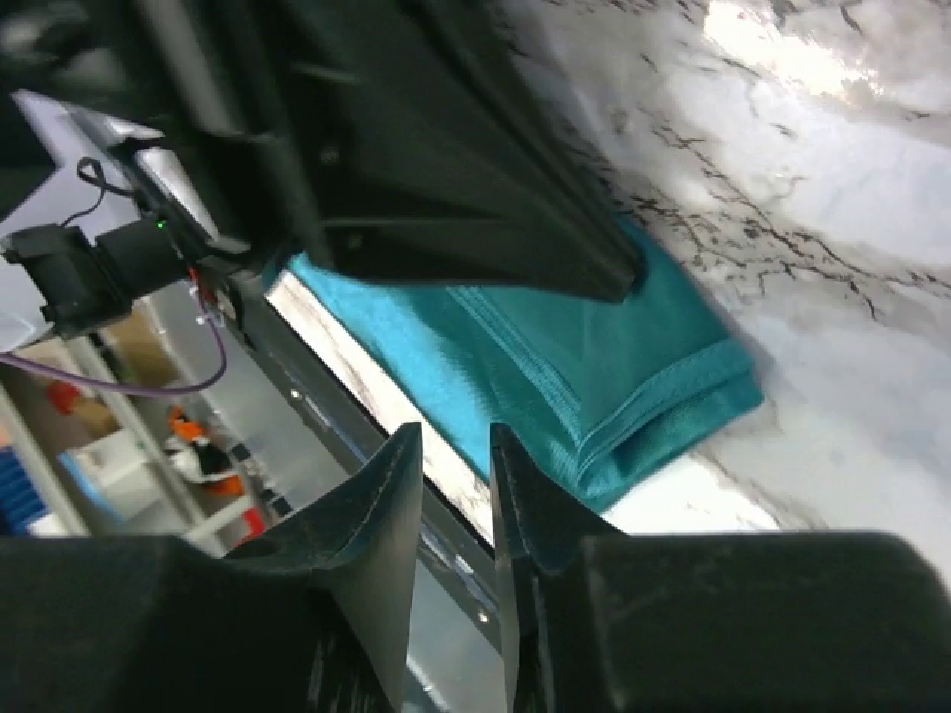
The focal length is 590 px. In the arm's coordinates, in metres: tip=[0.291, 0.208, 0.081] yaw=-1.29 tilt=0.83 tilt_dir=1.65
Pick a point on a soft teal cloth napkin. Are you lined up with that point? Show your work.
Soft teal cloth napkin: at (605, 389)
Going straight down, the gripper lands at: (585, 344)
Error right in the image ≈ 0.014 m
Error up in the image ≈ -0.005 m
Image right, in the arm's axes = (cos(yaw), sin(yaw)) = (cos(-1.29), sin(-1.29)) = (0.277, -0.961)
Image up, in the arm's axes = (-sin(yaw), cos(yaw)) = (0.961, 0.277)
Move = error right × image right + error up × image up = 0.014 × (0.277, -0.961) + (-0.005) × (0.961, 0.277) = (-0.001, -0.015) m
Target = tip + move = (0.291, 0.208) + (-0.001, -0.015) = (0.290, 0.193) m
Distance to move = √((-0.001)² + (-0.015)²) = 0.015 m
Lined up (within 0.02 m)? 0.015 < 0.02, so yes
